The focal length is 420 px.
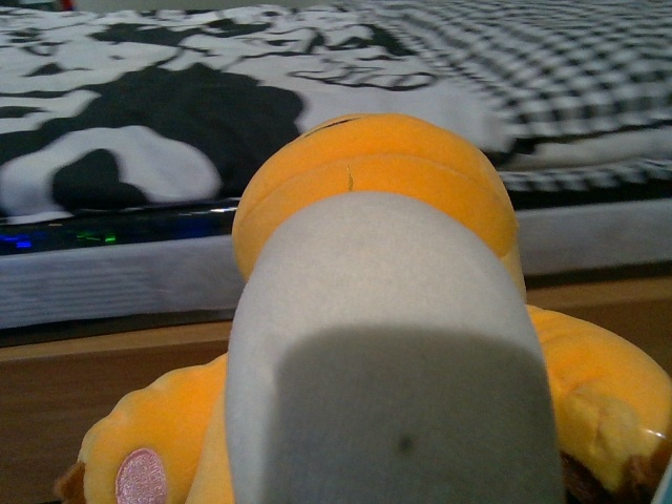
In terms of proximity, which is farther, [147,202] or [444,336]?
[147,202]

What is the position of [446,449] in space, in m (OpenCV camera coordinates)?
(0.018, 0.031, 0.067)

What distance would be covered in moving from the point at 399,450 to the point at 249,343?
3.5 centimetres

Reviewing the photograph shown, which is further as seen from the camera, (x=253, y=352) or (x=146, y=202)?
(x=146, y=202)

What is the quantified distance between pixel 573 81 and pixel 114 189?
1.057 feet

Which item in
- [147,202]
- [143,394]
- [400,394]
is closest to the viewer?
[400,394]

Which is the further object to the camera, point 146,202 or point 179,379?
point 146,202

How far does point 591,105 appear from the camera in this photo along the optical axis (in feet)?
0.94

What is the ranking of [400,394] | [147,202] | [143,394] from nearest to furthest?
[400,394]
[143,394]
[147,202]

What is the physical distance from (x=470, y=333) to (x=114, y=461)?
0.259 feet

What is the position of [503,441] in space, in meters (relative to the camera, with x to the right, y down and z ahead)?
(0.028, 0.031, 0.070)

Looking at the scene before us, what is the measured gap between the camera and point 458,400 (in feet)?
0.23

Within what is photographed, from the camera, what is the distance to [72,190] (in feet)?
0.78

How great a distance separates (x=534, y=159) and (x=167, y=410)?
0.26 m

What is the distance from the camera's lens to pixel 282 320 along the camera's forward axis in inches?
3.18

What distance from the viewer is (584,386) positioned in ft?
0.28

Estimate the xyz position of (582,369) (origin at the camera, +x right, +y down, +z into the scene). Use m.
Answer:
(0.052, 0.024, 0.088)

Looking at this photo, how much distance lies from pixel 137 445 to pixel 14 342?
248 millimetres

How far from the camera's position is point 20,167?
0.796ft

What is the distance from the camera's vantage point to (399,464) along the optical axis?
66 millimetres

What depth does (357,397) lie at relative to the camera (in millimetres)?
69

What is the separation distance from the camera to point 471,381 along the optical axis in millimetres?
72
